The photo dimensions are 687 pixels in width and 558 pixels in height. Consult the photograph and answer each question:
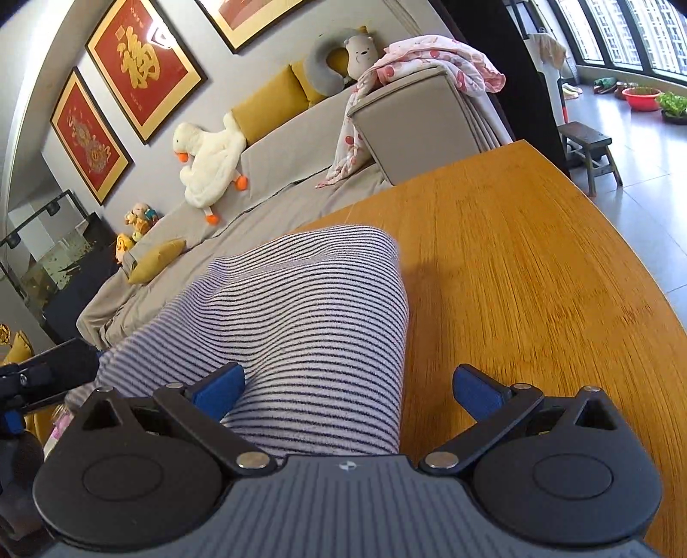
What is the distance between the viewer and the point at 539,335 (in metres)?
0.143

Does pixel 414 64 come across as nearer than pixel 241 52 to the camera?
Yes

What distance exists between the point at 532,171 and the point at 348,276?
0.250 meters

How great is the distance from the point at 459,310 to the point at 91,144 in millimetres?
2787

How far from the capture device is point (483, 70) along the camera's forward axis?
25.99 inches

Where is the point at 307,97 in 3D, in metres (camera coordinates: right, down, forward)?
(-0.177, -0.877, 1.248)

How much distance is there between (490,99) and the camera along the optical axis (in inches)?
34.99

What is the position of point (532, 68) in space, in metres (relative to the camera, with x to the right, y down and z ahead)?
(0.671, -0.811, 0.800)

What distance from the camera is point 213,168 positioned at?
1.423m

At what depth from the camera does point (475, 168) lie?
1.131 ft

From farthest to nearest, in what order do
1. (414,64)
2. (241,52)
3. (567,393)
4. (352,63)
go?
(241,52) > (352,63) > (414,64) > (567,393)

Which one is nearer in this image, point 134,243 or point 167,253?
point 167,253

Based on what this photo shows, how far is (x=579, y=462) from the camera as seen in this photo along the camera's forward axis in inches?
1.82

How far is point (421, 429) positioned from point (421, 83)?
642 millimetres

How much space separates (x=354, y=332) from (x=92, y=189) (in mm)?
2965

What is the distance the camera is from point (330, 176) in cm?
96.1

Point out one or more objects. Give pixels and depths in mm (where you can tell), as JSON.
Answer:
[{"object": "sofa", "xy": [421, 125], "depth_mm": 595}, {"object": "pink-spotted blanket", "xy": [430, 65]}]

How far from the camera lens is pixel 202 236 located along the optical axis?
1.692 metres
